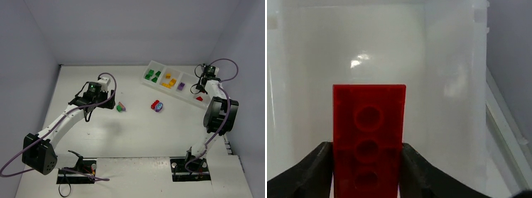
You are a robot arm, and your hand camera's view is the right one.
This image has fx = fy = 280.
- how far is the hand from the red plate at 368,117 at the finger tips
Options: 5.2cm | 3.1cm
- 3.1cm
